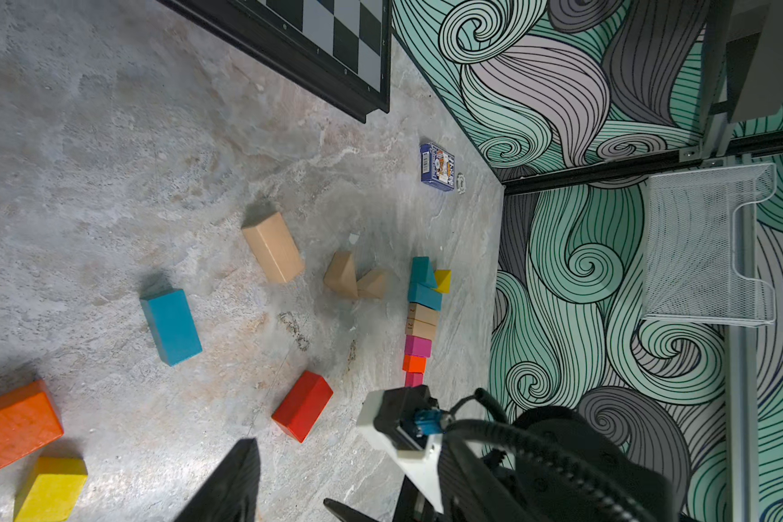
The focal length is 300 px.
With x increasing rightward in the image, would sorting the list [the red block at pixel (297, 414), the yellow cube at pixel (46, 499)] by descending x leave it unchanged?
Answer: yes
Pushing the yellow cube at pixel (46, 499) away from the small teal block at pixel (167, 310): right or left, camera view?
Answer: left
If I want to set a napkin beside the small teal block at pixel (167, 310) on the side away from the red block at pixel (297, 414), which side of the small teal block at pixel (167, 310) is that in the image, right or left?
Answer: left
